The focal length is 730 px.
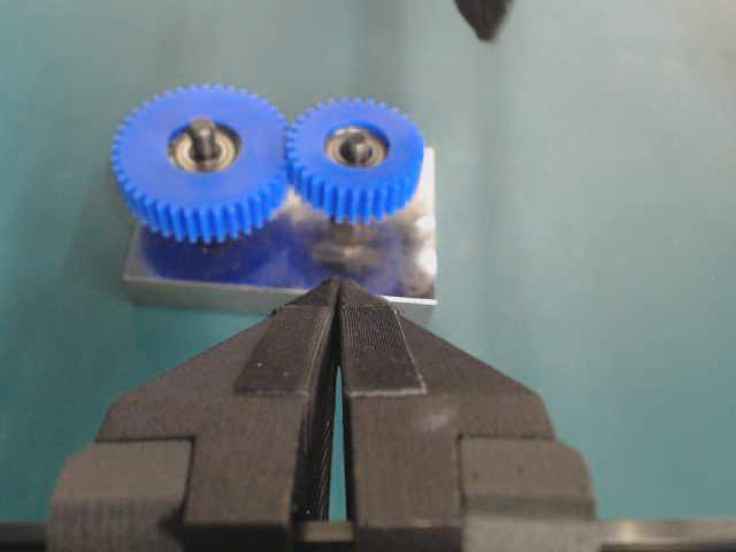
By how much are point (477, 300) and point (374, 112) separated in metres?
0.108

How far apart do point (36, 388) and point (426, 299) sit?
18.0 cm

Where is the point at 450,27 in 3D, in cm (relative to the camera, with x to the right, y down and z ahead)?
(6.4, -16.4, 49.0)

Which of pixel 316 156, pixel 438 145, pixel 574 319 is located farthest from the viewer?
pixel 438 145

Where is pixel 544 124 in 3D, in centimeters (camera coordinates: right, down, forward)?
(11.5, -8.9, 44.4)

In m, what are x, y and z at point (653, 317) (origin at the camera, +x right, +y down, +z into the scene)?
(0.152, 0.024, 0.371)

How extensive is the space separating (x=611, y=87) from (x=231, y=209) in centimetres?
28.5

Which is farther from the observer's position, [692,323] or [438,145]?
[438,145]

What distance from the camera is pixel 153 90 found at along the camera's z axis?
435 mm

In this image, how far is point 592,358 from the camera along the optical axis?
35.5 centimetres

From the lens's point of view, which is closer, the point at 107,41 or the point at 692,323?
the point at 692,323

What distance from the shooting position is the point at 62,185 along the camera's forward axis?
0.389 meters

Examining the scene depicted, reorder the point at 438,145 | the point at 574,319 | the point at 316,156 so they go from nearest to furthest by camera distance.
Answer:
the point at 316,156
the point at 574,319
the point at 438,145

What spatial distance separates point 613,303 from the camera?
37.4 centimetres

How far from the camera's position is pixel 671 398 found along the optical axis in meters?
0.346

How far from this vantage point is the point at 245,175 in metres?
0.318

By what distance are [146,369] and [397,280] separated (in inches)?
4.84

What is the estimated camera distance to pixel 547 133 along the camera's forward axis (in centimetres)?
44.0

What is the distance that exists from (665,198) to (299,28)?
0.251 meters

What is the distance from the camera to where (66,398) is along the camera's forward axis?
0.323 meters

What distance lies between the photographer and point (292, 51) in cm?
46.4

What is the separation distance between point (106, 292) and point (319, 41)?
0.219m

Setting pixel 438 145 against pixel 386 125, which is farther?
pixel 438 145
